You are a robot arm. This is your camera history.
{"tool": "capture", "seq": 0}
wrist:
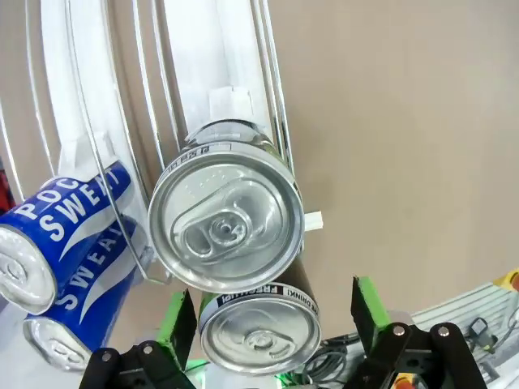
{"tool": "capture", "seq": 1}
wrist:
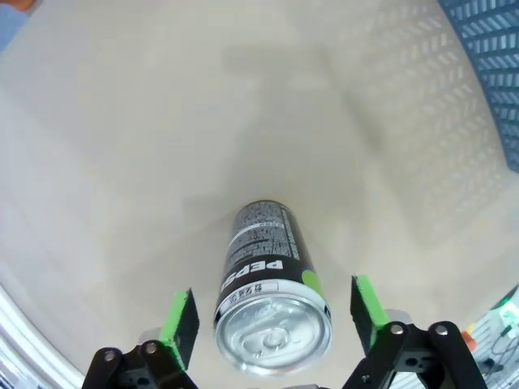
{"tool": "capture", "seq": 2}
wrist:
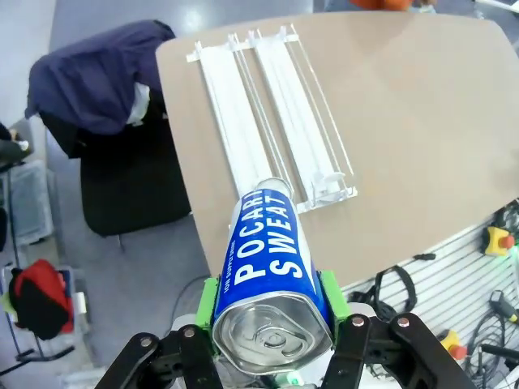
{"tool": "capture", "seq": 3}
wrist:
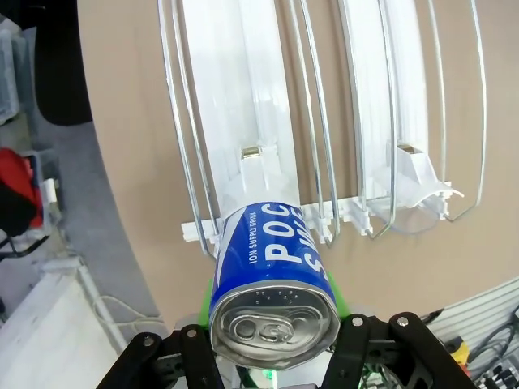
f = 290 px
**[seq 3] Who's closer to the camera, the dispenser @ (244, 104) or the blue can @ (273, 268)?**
blue can

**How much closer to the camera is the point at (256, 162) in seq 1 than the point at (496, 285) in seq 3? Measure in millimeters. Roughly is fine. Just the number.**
71

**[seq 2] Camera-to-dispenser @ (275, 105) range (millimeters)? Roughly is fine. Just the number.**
549

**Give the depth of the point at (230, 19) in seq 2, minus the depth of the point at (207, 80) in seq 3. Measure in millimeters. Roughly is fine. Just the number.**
1376

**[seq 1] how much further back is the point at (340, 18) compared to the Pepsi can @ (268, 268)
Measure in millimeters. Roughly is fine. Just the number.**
75

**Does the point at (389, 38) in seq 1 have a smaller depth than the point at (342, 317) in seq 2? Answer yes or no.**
no

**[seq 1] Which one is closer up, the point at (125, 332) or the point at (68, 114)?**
point at (68, 114)

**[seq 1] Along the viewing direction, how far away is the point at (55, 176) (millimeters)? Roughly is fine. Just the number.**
230

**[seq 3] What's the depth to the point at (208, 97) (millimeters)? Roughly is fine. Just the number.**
199

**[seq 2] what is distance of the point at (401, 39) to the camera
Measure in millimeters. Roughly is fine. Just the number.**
613

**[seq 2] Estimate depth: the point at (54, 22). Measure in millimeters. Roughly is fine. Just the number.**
1458

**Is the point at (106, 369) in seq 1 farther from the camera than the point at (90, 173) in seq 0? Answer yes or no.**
no

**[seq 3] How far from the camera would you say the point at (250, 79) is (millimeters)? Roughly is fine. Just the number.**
196

